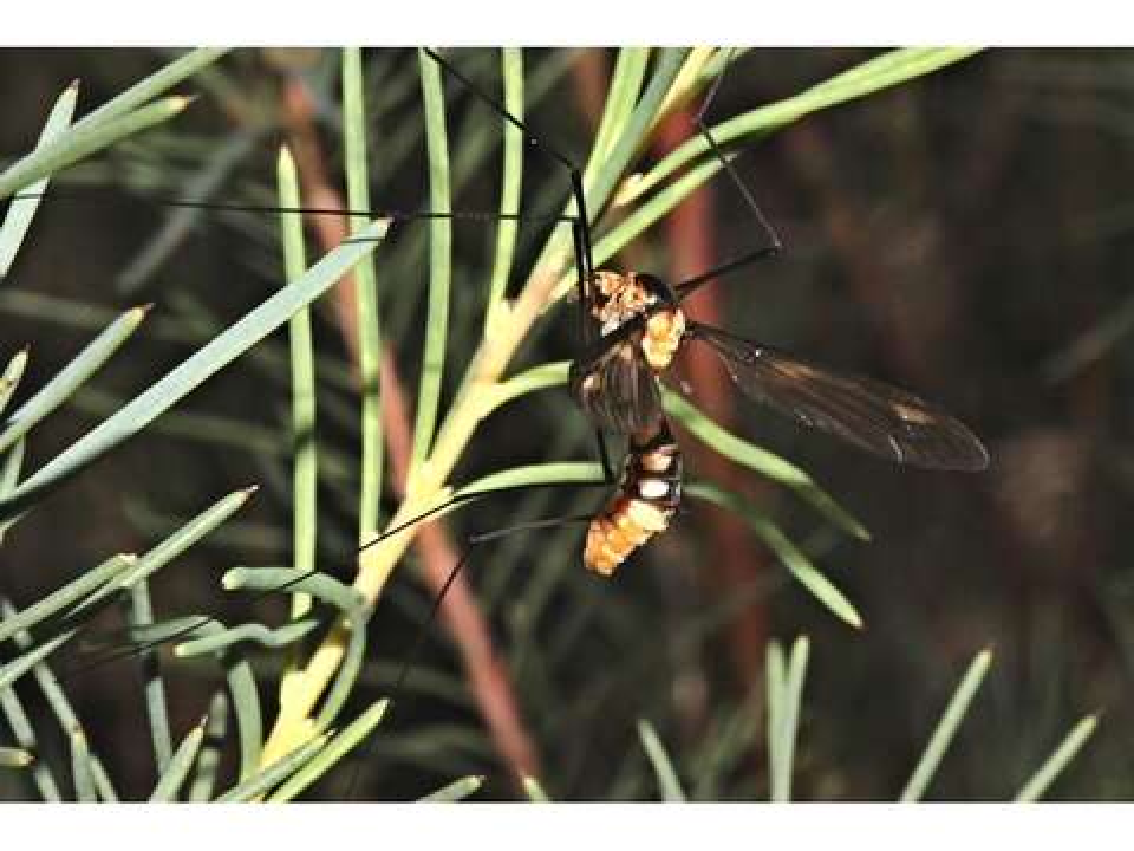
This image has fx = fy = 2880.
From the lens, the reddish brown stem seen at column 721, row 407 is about 20.5 cm away.
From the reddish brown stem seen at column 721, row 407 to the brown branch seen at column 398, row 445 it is 4.2 cm.
